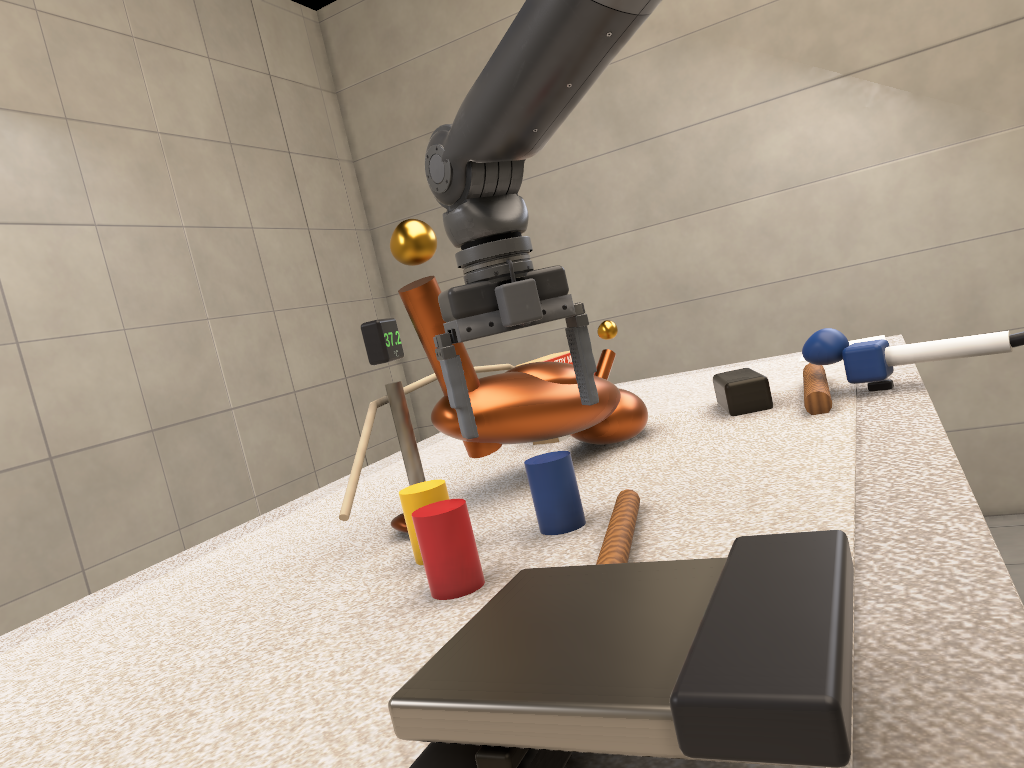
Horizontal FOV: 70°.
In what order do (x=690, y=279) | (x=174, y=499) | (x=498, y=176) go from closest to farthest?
(x=498, y=176), (x=174, y=499), (x=690, y=279)

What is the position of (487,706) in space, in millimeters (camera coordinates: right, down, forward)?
(-9, 116, 263)

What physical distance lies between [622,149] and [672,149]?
18.5 cm

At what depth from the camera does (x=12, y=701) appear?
22.07 inches

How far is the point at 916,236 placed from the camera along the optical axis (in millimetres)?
2353

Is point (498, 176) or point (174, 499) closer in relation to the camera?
point (498, 176)

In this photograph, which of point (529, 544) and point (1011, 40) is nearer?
point (529, 544)

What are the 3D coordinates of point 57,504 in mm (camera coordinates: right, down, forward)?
(-1147, 304, 1848)

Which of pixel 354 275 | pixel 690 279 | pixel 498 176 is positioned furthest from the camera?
pixel 354 275

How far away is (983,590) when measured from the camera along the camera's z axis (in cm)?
40.0

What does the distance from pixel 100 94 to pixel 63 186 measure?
1.127 ft

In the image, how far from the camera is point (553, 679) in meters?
0.269

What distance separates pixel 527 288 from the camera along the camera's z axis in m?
0.624

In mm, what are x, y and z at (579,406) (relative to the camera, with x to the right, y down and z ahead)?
(82, 27, 892)

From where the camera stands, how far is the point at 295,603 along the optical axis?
0.639 m

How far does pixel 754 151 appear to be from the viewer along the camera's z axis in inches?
98.82

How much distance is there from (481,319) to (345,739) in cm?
35.0

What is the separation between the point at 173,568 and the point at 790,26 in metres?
2.444

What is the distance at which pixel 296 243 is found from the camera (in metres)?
2.791

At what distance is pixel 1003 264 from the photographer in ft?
7.441

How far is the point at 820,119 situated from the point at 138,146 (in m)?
2.166

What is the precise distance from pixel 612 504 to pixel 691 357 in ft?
6.884

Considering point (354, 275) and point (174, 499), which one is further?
point (354, 275)
